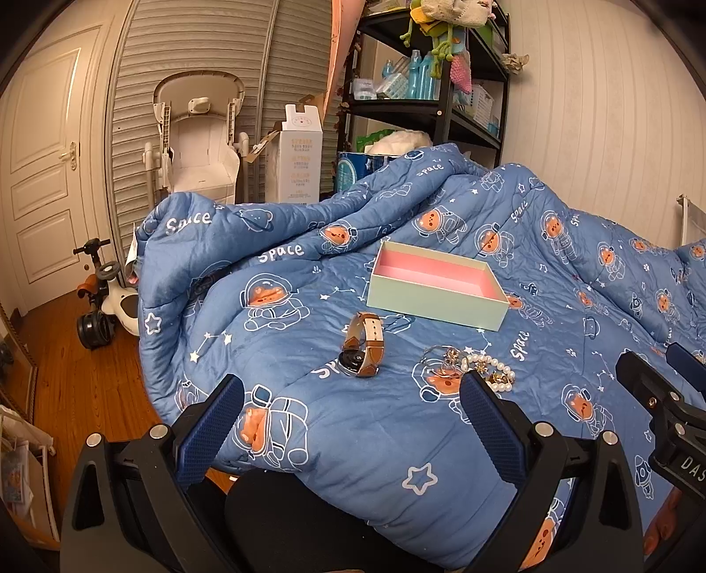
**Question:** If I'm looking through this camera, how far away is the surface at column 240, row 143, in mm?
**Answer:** 1138 mm, roughly.

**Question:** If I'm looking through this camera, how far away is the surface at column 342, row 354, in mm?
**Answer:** 273 mm, roughly.

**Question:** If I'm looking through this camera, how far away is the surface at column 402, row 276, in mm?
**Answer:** 466 mm, roughly.

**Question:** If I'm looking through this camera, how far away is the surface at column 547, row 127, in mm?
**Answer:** 953 mm, roughly.

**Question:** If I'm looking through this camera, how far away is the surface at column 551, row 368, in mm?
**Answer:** 284 mm, roughly.

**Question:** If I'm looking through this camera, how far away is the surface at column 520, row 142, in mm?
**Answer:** 1110 mm, roughly.

